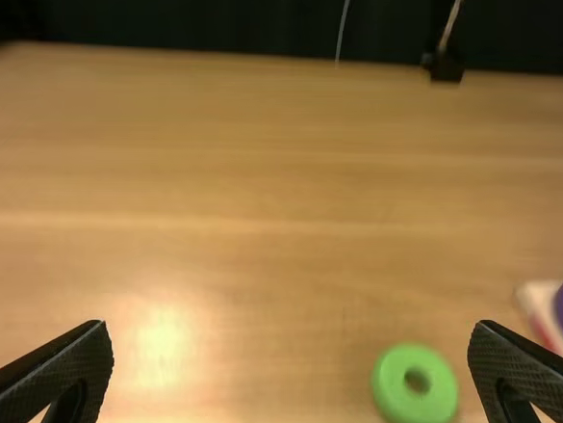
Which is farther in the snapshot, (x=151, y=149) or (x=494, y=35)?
(x=494, y=35)

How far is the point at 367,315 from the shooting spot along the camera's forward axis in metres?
0.281

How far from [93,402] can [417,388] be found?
8.69 inches

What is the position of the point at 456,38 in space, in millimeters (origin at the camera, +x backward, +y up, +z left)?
(-579, 269, -272)

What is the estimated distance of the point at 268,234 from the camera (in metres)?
0.331

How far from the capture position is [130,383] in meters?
0.237

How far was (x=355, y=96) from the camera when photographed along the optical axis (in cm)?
51.6

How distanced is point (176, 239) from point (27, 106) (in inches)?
11.35

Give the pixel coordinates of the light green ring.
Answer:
(415, 387)

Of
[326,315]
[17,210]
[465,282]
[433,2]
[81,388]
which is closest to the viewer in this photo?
[81,388]

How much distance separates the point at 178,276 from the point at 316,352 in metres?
0.120

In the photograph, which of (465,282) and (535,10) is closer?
(465,282)

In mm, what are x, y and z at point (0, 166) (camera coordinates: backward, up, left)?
(-370, 45, 277)

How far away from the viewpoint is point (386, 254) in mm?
324

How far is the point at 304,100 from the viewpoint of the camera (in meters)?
0.498

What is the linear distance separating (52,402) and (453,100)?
0.576m

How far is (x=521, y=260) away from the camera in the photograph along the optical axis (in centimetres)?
32.9

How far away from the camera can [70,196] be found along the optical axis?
1.144 ft
